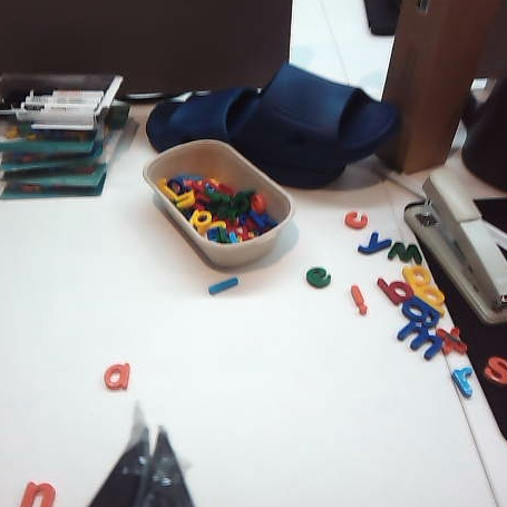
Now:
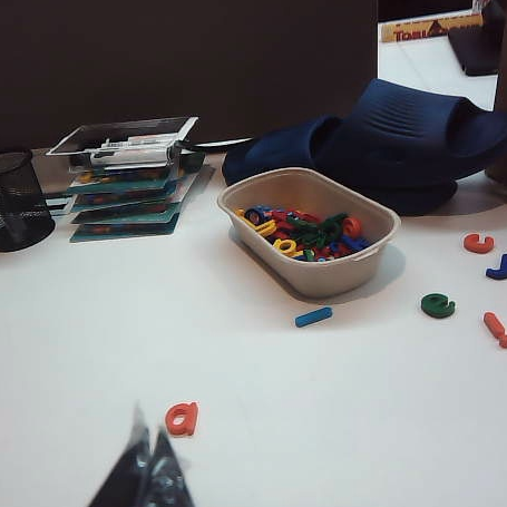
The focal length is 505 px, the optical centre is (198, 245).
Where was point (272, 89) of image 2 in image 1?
[194, 50]
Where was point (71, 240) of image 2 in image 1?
[1, 197]
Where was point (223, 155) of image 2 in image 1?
[147, 109]
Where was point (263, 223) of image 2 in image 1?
[183, 193]
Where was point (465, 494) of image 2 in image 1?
[320, 428]
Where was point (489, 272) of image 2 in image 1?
[360, 248]
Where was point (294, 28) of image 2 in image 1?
out of view
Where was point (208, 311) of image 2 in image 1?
[136, 278]
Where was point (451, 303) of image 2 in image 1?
[328, 276]
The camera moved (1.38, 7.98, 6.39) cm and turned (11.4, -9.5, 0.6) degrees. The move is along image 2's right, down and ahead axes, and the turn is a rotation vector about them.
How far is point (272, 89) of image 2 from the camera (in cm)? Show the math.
In image 1: (194, 50)
Lens distortion: small
With the camera's turn undone = (194, 50) rotated by (-11.4, 9.5, -0.6) degrees = (275, 157)
Parallax in y = 157 − 89 = 68 px
Pixels from centre = 157 − 245 = -88 px
Depth = (focal length × move down − pixels from centre × move ahead) ÷ parallax = (505 × 7.98 − (-88) × 6.39) ÷ 68 = (4029.9 − (-562.32)) ÷ 68 = 4592.22 ÷ 68 = 67.5 cm
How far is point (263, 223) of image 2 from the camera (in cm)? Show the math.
In image 1: (183, 193)
Lens distortion: small
With the camera's turn undone = (183, 193) rotated by (-11.4, 9.5, -0.6) degrees = (267, 294)
Parallax in y = 294 − 223 = 71 px
Pixels from centre = 294 − 245 = 49 px
Depth = (focal length × move down − pixels from centre × move ahead) ÷ parallax = (505 × 7.98 − 49 × 6.39) ÷ 71 = (4029.9 − 313.11) ÷ 71 = 3716.79 ÷ 71 = 52.3 cm
